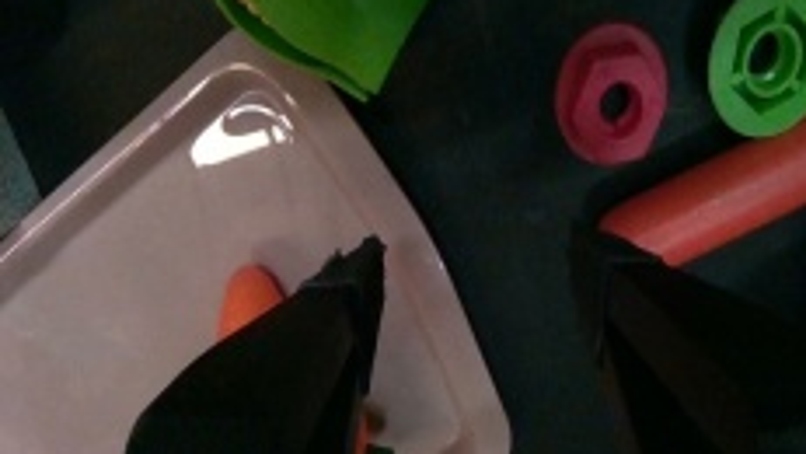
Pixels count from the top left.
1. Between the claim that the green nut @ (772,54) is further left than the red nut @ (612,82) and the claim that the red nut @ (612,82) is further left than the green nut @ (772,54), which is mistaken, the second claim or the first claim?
the first claim
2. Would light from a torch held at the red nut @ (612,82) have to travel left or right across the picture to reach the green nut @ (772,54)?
right
